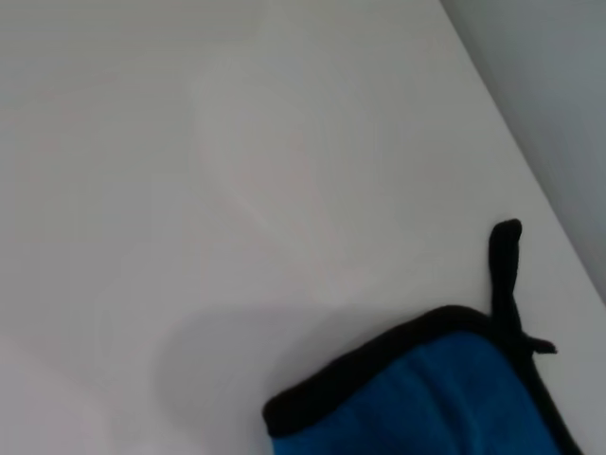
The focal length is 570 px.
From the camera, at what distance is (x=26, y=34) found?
0.18m

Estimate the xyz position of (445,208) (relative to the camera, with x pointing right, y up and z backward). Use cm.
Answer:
(5.8, 0.9, -24.4)

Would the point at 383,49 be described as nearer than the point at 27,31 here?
No

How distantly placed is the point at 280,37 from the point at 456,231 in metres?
0.11

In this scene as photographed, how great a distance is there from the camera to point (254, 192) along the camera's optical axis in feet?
0.66

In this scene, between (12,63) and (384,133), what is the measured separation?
13.7 centimetres

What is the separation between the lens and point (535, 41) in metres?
0.26

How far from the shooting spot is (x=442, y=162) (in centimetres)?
25.0

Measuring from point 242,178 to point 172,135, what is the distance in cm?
2.8

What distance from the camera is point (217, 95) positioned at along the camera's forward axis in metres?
0.20

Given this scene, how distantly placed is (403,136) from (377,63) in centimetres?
3.4

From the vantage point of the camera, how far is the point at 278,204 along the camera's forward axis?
0.674 ft

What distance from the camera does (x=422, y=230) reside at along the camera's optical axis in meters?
0.23

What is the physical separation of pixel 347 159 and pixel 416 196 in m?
0.03

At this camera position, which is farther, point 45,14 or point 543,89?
point 543,89

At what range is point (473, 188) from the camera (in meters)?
0.26

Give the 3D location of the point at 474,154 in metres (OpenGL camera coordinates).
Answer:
(0.075, 0.034, -0.262)

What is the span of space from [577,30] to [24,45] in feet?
0.69

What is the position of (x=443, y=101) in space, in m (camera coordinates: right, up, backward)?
(0.061, 0.058, -0.261)

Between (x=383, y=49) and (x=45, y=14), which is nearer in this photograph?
(x=45, y=14)

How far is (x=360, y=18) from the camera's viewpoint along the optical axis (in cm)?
24.8
